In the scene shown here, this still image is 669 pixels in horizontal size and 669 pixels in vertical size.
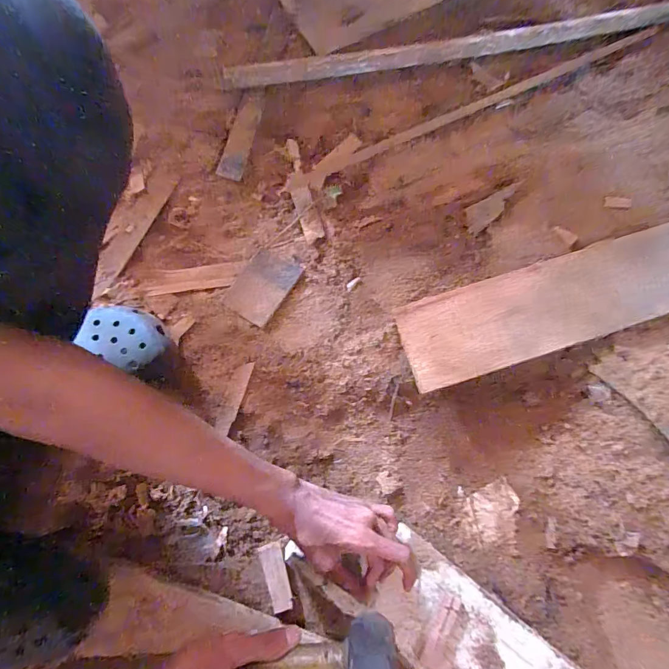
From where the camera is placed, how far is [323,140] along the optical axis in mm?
585

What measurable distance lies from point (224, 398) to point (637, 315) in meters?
0.549

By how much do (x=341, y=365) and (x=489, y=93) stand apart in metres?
0.466

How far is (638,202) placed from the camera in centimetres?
56.0

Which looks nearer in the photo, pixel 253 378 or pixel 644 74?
pixel 253 378

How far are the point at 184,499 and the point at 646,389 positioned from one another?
1.975 ft

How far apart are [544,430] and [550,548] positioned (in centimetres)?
14.5

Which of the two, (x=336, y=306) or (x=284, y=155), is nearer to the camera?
(x=336, y=306)

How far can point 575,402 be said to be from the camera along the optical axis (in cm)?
52.5

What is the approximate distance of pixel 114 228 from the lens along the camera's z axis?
55.5 cm

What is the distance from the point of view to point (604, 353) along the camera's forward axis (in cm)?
51.7

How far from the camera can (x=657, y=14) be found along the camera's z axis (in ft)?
2.059

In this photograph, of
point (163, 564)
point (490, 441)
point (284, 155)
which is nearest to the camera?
point (163, 564)

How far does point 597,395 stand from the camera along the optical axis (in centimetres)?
51.9

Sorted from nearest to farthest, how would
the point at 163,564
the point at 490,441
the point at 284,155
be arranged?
the point at 163,564 < the point at 490,441 < the point at 284,155

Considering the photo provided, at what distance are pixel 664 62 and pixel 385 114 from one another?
46.4cm

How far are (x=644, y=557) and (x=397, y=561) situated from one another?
34.4 cm

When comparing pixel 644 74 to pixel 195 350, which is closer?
pixel 195 350

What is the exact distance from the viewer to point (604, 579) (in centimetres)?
49.8

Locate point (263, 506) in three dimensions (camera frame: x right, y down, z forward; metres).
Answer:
(-0.069, 0.167, 0.374)

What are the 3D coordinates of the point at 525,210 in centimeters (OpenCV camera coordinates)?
(27.1, -17.7, 55.7)

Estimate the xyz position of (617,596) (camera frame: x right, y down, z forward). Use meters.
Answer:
(0.357, 0.331, 0.495)

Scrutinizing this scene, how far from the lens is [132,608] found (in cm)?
44.1
